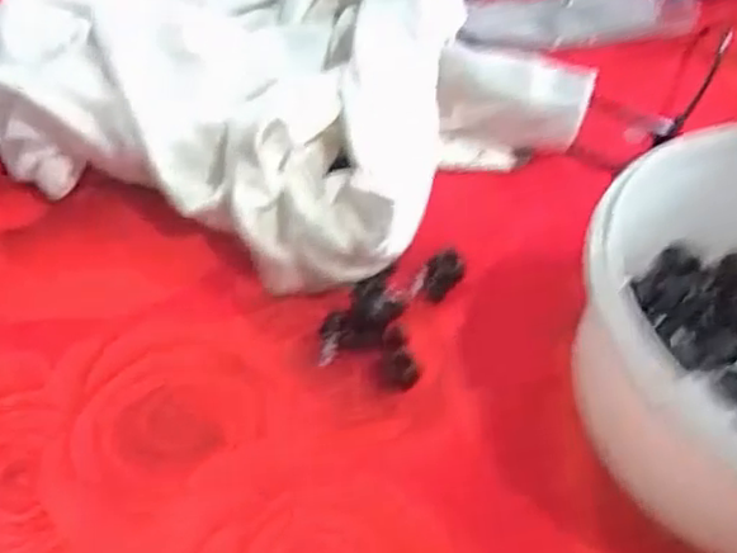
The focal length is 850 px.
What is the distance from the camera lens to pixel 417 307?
355 millimetres

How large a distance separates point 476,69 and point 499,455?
0.609ft

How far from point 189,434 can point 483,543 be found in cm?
11.2

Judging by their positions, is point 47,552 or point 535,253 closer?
point 47,552

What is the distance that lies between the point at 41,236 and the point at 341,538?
0.183 metres

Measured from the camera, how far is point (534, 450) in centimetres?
31.8

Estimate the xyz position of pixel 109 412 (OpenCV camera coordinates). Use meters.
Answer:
(-0.095, 0.050, 0.313)

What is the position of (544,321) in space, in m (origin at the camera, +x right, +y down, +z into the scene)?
(0.075, 0.019, 0.361)

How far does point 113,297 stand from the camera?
34.3 centimetres

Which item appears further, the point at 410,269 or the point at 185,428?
the point at 410,269

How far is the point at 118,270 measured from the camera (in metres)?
0.353

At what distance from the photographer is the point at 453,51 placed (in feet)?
1.338

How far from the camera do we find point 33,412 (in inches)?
12.19

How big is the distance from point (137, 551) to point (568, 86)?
0.266m

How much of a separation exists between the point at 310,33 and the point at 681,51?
221 millimetres

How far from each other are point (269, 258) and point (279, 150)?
4.4 cm

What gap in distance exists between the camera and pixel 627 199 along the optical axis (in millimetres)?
316

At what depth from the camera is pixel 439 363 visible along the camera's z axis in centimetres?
34.0

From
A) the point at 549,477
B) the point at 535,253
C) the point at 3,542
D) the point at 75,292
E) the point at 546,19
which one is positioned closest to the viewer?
the point at 3,542

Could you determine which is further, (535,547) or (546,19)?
(546,19)

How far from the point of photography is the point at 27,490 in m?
0.289

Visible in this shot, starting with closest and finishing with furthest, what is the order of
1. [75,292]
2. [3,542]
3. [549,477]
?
[3,542] → [549,477] → [75,292]

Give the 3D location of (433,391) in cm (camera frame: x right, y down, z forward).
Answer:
(2.5, 4.5, 33.2)
